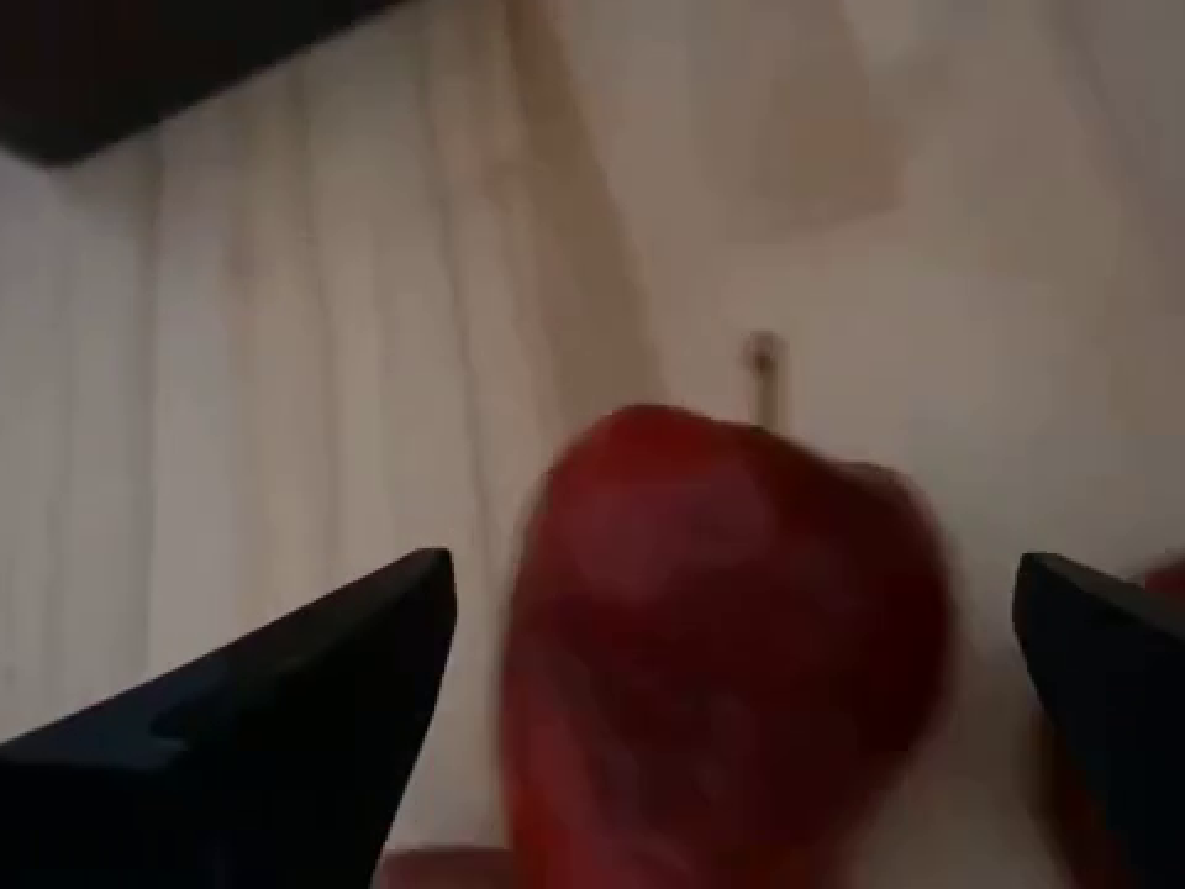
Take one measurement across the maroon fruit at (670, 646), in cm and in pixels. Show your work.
Actual size ≈ 7.0 cm
Edges: (504, 646), (954, 646)
Size in the image = 954 - 504 = 450 px
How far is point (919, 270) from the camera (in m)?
0.19
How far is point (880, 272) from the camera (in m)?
0.19
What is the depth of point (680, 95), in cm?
21.1
